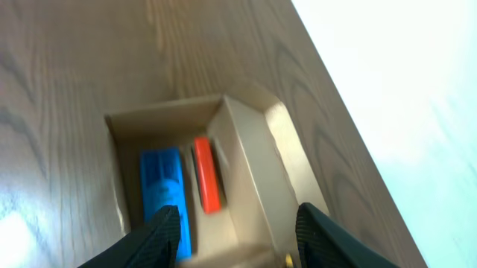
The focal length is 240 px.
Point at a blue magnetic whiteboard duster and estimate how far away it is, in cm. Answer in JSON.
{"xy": [161, 167], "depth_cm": 32.2}
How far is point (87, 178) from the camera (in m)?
0.310
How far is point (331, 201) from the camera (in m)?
0.421
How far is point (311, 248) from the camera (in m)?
0.076
